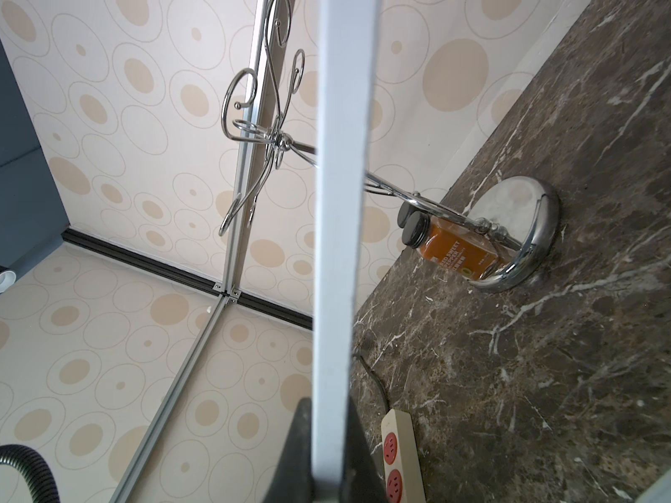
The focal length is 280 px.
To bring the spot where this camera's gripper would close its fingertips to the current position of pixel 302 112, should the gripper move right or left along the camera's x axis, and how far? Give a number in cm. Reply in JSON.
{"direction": "left", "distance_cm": 6.3}

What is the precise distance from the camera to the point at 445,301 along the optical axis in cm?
45.7

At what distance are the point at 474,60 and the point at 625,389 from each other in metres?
0.47

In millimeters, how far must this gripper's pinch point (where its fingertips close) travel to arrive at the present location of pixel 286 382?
831

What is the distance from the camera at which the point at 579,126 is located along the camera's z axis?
1.075 ft

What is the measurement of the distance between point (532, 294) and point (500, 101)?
1.152 feet

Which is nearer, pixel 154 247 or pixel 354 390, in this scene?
pixel 354 390

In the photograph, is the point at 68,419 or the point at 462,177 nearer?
the point at 462,177

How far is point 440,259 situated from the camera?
344 millimetres

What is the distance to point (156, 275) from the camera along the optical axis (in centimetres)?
87.3

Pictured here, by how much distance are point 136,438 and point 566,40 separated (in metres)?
1.05

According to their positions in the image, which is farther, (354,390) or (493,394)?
(354,390)

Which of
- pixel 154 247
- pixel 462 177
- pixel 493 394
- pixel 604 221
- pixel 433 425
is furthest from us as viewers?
pixel 154 247

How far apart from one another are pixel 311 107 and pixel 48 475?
0.57m

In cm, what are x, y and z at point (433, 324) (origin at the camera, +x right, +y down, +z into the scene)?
(15.9, 11.2, 46.9)

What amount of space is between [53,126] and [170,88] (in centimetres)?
33.9

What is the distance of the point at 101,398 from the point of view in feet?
2.13

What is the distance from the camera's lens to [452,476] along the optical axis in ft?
1.08

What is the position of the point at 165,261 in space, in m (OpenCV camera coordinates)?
(-0.548, 0.029, 0.886)

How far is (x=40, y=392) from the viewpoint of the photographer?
615 mm

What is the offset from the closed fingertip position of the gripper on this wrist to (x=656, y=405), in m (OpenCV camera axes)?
(0.211, 0.043, 0.095)

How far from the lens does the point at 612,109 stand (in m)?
0.30

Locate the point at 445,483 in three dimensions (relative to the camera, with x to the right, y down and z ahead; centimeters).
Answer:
(12.7, 25.1, 33.3)

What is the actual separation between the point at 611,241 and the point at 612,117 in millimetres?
132

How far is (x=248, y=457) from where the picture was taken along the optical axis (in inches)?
27.51

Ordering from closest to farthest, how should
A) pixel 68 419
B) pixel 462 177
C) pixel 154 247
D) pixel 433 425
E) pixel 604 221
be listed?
pixel 604 221
pixel 433 425
pixel 462 177
pixel 68 419
pixel 154 247

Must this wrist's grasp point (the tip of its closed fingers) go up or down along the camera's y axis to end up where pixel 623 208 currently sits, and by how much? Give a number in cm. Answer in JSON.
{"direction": "up", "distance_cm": 8.5}
